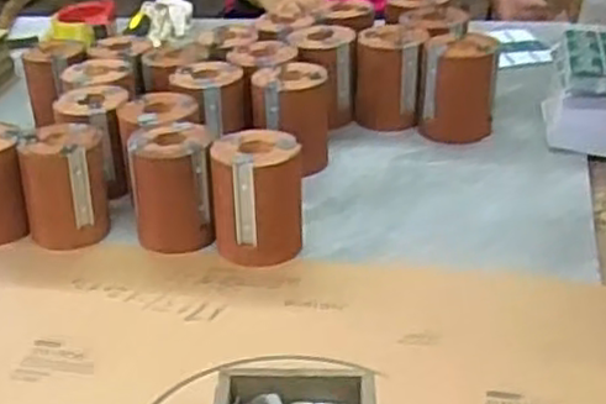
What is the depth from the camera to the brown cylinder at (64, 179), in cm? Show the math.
Opposite edges: (63, 123), (63, 250)
Actual size across the line of sight: about 12.1 cm
Size in the image = 250 - 123 = 127 px
Focal length: about 860 px
Distance from the camera = focal length * actual size / size in the image = 860 * 12.1 / 127 = 81.9 cm
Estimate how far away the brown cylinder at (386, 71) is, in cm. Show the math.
Opposite edges: (394, 24), (380, 131)
Actual size across the line of sight: about 12.5 cm
Size in the image = sqrt((394 - 380)^2 + (131 - 24)^2) = 108 px
Distance from the camera = focal length * actual size / size in the image = 860 * 12.5 / 108 = 99.5 cm
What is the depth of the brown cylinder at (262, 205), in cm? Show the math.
Opposite edges: (255, 128), (255, 266)
Actual size across the line of sight: about 12.4 cm
Size in the image = 266 - 128 = 138 px
Distance from the camera = focal length * actual size / size in the image = 860 * 12.4 / 138 = 77.3 cm
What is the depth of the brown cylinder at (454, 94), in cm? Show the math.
Opposite edges: (467, 31), (459, 143)
Actual size across the line of sight: about 12.5 cm
Size in the image = sqrt((467 - 459)^2 + (143 - 31)^2) = 112 px
Distance from the camera = focal length * actual size / size in the image = 860 * 12.5 / 112 = 96.0 cm
